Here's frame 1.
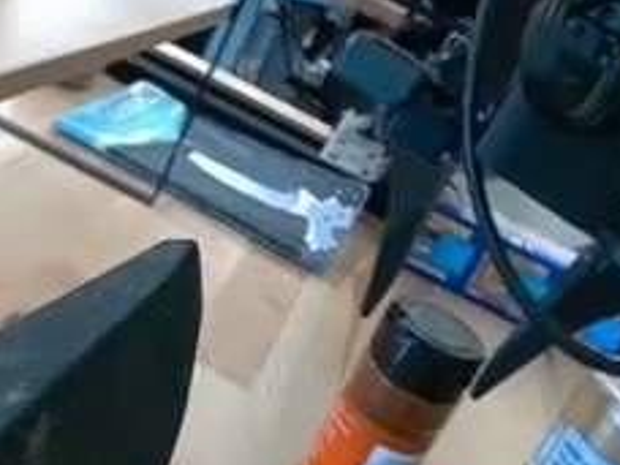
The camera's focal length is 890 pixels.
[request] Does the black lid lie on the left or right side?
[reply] right
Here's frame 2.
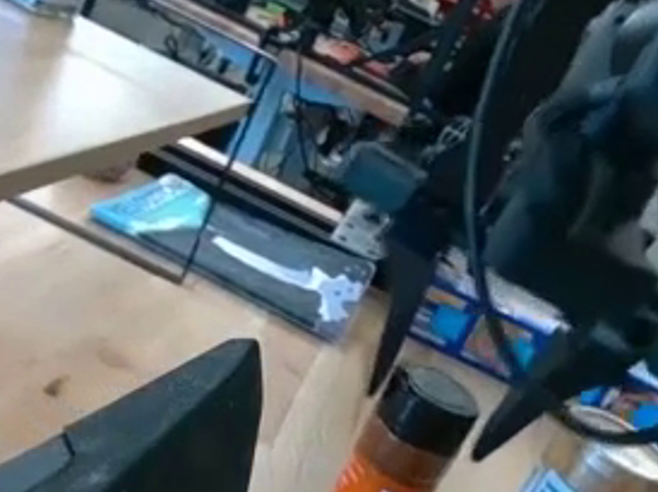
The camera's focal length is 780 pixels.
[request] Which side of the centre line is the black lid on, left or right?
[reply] right
